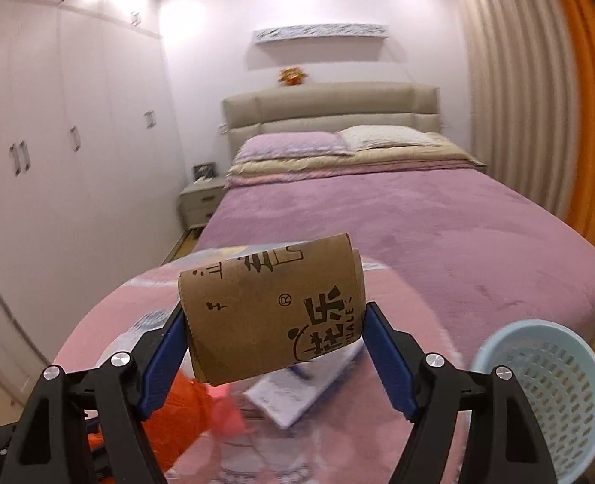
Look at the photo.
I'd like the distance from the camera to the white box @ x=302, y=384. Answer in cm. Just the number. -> 21
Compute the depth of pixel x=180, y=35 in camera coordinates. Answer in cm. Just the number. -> 171
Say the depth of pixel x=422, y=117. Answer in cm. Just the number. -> 196
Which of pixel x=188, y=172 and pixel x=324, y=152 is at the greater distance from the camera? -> pixel x=188, y=172
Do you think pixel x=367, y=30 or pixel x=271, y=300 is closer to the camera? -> pixel x=271, y=300
